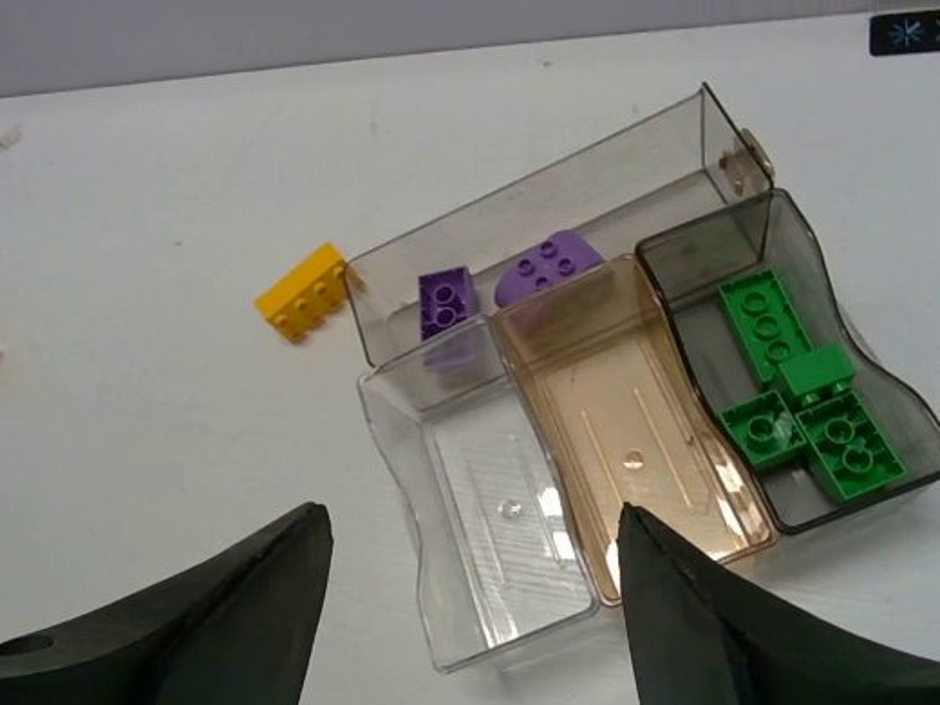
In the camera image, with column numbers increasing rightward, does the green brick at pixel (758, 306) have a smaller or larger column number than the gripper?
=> Larger.
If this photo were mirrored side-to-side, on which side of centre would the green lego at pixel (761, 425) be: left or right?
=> Left.
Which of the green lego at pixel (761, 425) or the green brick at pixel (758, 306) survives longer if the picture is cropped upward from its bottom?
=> The green brick.
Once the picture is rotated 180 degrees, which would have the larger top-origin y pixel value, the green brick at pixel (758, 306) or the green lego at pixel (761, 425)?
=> The green brick.
